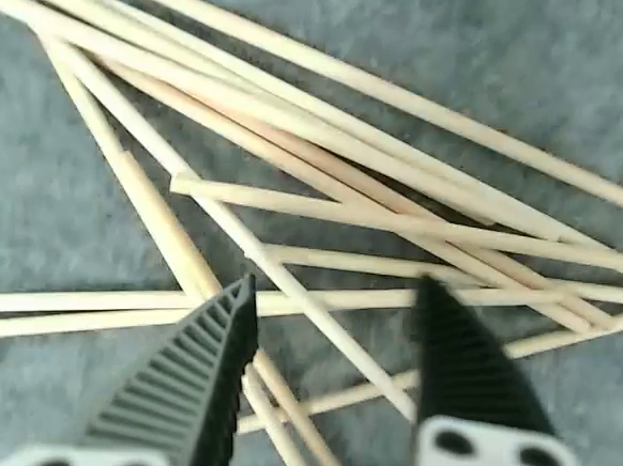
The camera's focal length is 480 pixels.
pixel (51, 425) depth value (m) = 0.168
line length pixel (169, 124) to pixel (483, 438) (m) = 0.120
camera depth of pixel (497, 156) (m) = 0.162
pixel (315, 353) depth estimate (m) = 0.172
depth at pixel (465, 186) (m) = 0.158
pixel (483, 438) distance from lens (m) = 0.075
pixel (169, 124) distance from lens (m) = 0.148
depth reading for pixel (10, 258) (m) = 0.152
